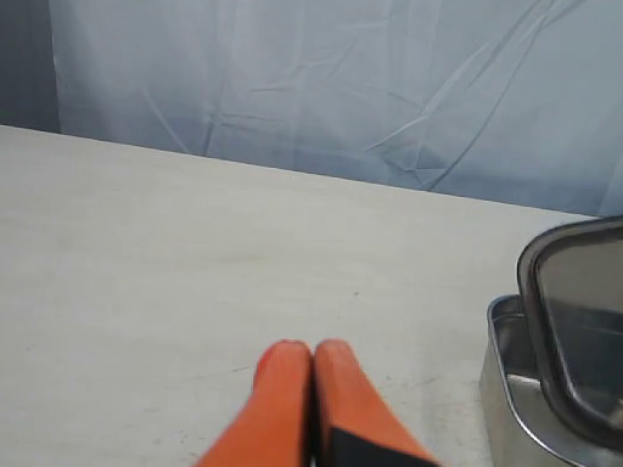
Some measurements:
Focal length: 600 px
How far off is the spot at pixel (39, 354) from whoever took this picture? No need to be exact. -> 38 cm from the camera.
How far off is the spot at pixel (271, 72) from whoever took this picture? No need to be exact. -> 71 cm from the camera.
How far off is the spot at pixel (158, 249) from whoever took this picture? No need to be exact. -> 50 cm from the camera.
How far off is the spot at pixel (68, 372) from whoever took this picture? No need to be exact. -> 37 cm from the camera.
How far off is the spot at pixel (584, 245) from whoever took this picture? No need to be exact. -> 34 cm from the camera.
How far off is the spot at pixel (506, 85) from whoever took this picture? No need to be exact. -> 71 cm from the camera.
